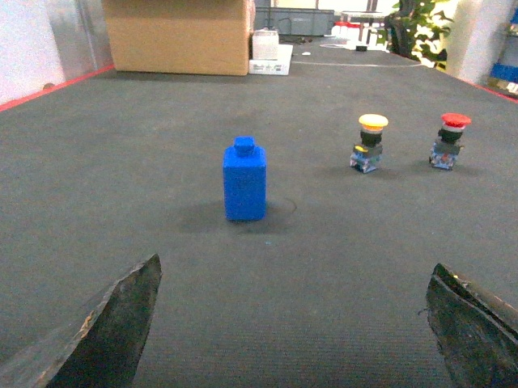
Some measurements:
The blue bin @ <244, 158> has a width of 4.6 centimeters.
In the real scene, the cardboard box @ <257, 66> and the red edge strip @ <14, 103> are separated by 72.8 centimeters, point to point.
In this photo, of the cardboard box @ <257, 66> and the blue bin @ <244, 158>, the more distant one is the cardboard box.
Physically, the blue bin @ <244, 158> is about 9.6 centimeters in length.
